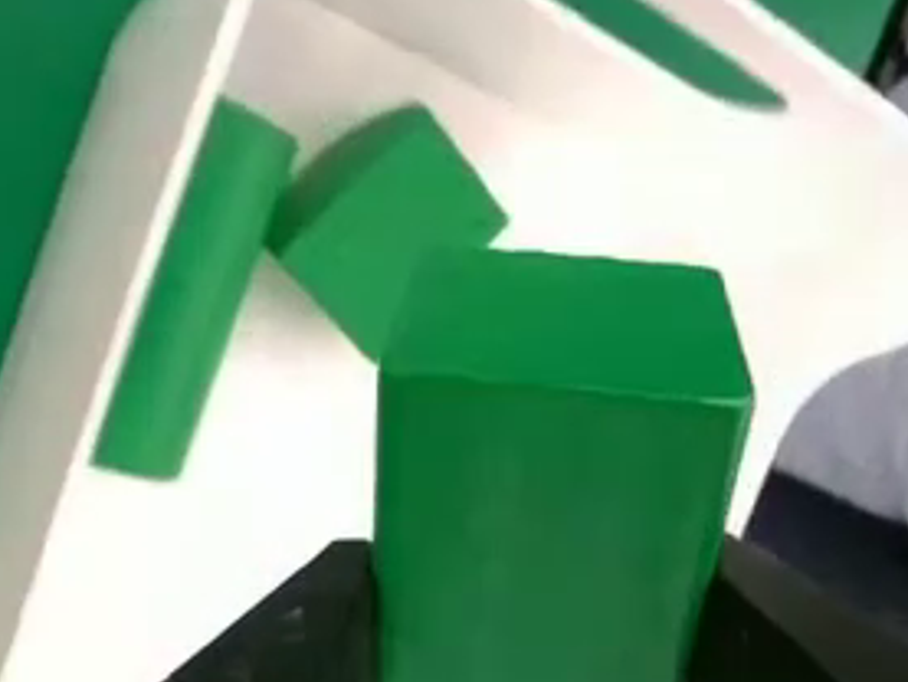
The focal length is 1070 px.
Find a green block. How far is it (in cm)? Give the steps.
Location: (565, 385)
Edges: (379, 545), (708, 574)
Span in the image = √((708 - 379)² + (574 - 545)²) = 330 px
True span ≈ 2.8 cm
Distance = focal length × true span / span in the image = 1070 × 2.8 / 330 = 9.1 cm
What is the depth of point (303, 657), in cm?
7.6
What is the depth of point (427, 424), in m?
0.087
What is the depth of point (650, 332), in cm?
9.0
